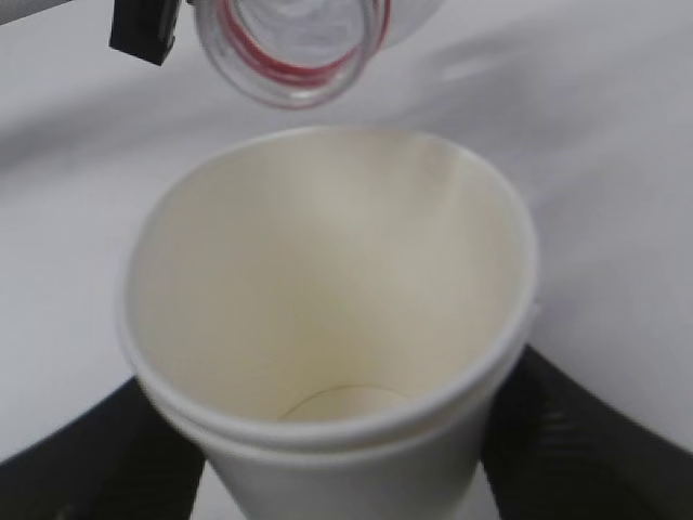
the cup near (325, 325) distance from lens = 144 mm.
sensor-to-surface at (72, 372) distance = 238 mm.
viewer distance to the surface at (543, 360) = 99 mm.
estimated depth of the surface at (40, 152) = 373 mm.
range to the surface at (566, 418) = 79 mm.
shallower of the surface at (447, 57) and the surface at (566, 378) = The surface at (566, 378).
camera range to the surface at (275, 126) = 344 mm.
